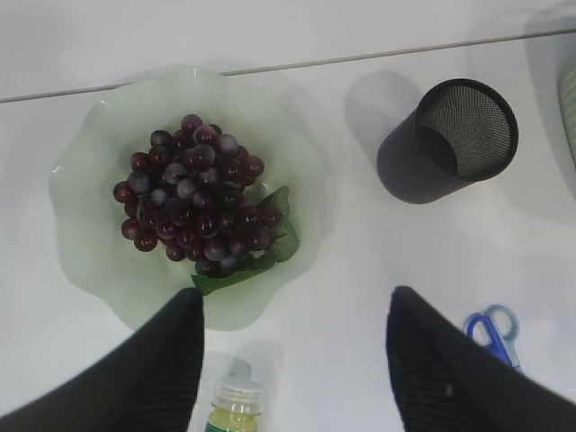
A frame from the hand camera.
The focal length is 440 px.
1. Starting from the middle of the photo, should the arm slide right or left to touch the grape near column 124, row 193?
left
2. In a top-to-bottom list of what's in the photo, would the grape near column 124, row 193 be placed ahead of the bottle near column 237, row 402?
yes
3. To help someone find the bottle near column 237, row 402, should I tell them to look left of the grape near column 124, row 193 in the image?
no
